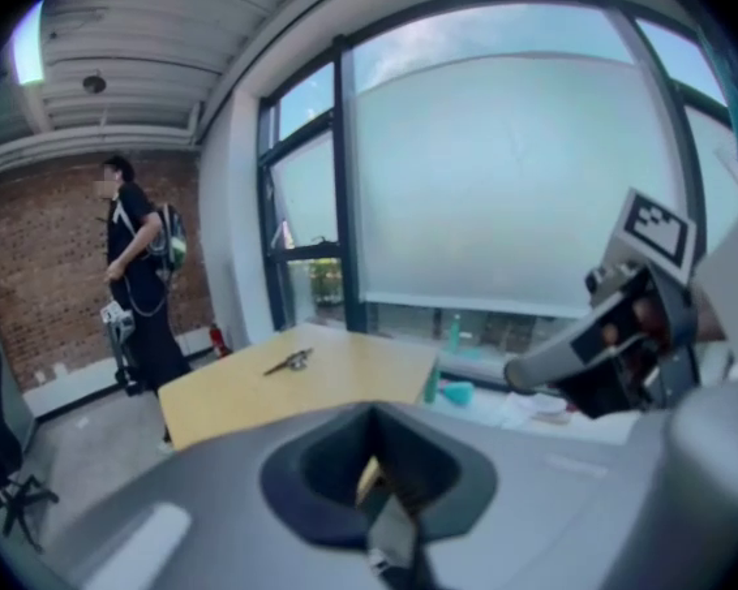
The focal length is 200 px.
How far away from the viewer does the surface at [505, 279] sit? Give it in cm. I'd say 75.9 centimeters.
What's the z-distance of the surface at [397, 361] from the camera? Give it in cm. Around 52.2 centimeters.
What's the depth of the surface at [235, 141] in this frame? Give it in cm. Maybe 122.7 centimeters.
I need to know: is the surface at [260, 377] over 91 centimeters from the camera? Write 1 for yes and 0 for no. 0
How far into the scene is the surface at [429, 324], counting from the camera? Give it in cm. Maybe 104.0 centimeters.
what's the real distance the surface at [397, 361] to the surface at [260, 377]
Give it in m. That's roughly 0.382 meters.
